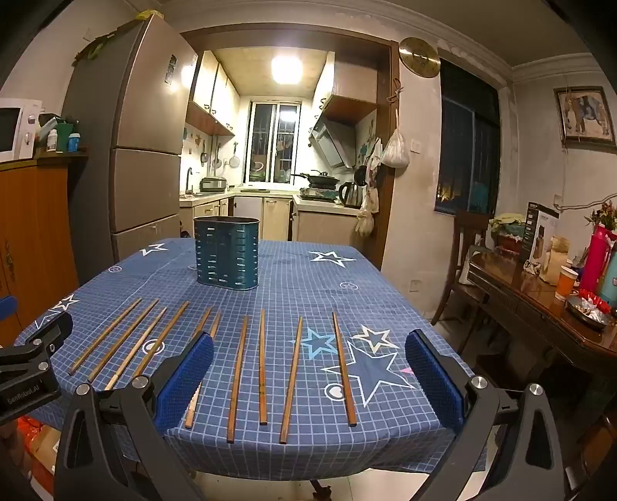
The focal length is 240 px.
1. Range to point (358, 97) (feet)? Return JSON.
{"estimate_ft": 4.8}
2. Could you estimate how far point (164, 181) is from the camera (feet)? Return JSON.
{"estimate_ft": 3.4}
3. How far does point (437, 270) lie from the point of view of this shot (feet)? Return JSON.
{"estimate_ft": 5.4}
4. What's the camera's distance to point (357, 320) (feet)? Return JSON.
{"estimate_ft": 1.3}
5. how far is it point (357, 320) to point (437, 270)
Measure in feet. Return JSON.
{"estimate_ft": 5.1}
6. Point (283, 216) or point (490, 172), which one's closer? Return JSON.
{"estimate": "point (490, 172)"}
